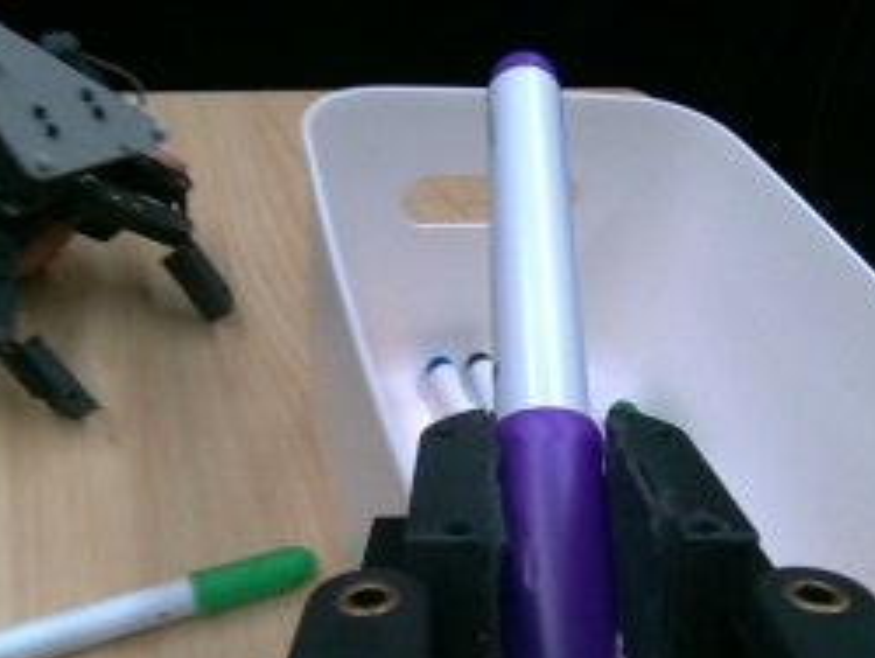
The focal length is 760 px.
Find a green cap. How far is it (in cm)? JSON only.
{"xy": [253, 579], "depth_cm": 28.9}
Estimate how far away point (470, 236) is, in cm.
34.6
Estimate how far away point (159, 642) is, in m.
0.28
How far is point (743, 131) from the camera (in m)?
1.59
